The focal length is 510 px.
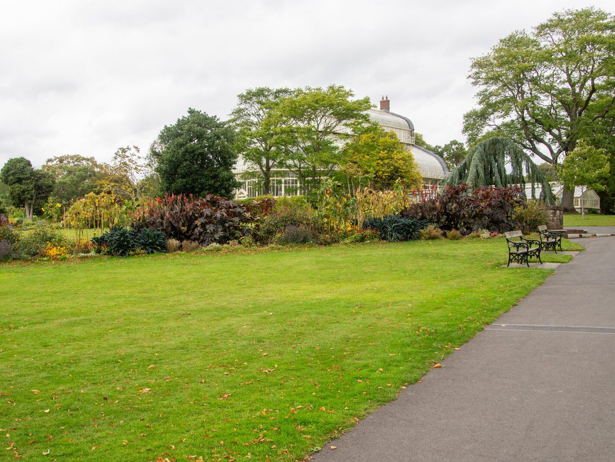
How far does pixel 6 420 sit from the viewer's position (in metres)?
4.01

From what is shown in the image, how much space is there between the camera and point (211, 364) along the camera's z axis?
17.5 feet

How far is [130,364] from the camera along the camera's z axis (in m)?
5.43

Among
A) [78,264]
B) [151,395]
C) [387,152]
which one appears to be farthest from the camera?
[387,152]

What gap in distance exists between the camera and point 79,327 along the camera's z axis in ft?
23.4

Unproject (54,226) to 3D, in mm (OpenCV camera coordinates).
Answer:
(-9452, -178, 19188)

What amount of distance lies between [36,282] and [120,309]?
480cm

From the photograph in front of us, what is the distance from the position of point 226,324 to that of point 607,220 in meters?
34.0

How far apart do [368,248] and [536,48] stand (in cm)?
3241

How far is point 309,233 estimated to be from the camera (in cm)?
1938

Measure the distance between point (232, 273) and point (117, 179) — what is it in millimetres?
34014

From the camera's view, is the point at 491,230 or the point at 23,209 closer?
the point at 491,230

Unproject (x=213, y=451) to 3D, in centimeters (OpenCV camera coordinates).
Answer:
(-63, 148, 344)

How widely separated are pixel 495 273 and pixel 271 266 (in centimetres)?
570

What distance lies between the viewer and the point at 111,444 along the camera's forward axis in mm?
3580

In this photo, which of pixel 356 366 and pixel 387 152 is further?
pixel 387 152

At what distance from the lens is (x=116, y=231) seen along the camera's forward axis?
1814cm

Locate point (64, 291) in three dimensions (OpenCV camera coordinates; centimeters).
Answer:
(-503, 124, 1064)

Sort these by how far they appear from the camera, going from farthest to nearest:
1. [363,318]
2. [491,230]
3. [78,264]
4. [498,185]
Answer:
[498,185]
[491,230]
[78,264]
[363,318]

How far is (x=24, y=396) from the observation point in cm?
452

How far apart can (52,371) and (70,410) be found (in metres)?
1.21

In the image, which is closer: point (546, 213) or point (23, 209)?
point (546, 213)

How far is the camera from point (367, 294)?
9469mm
